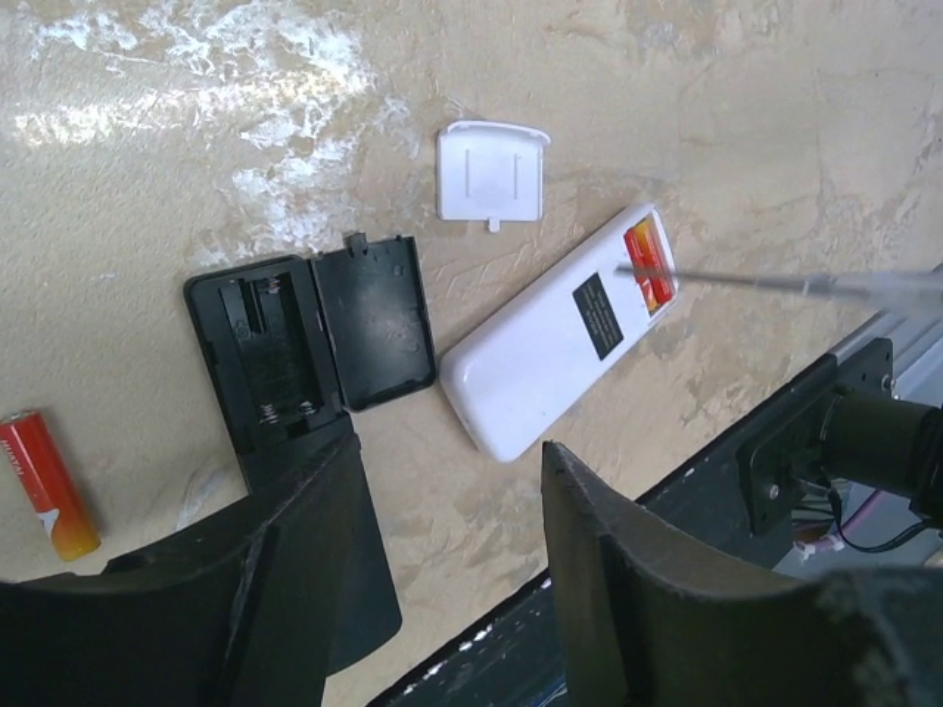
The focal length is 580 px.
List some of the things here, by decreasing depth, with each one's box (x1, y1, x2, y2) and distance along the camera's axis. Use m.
white remote control: [441, 205, 678, 462]; 0.229 m
red battery: [0, 411, 100, 561]; 0.151 m

